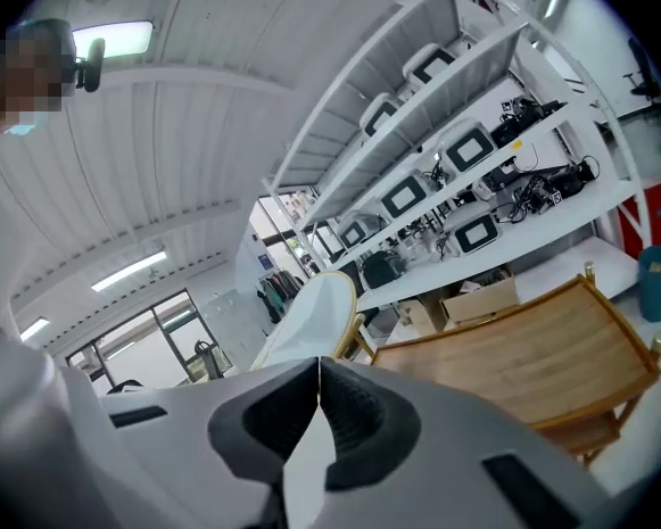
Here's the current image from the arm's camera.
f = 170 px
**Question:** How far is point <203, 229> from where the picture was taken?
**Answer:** 2.65 m.

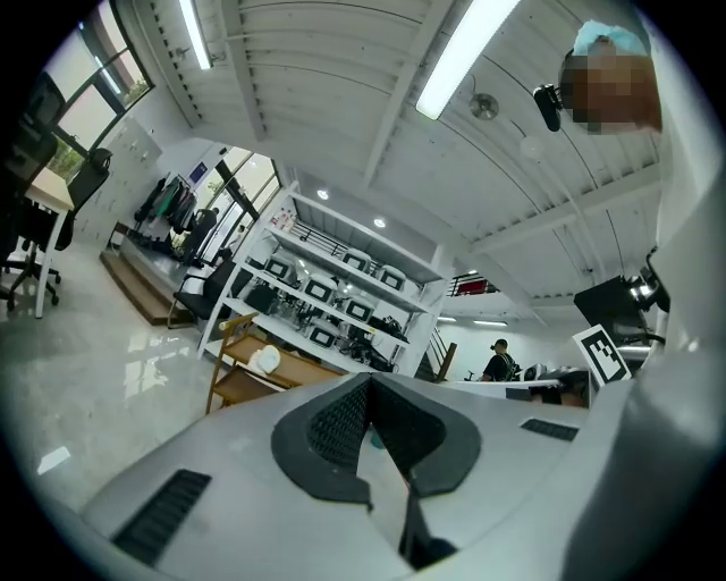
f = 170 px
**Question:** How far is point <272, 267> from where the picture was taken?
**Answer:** 1.63 m.

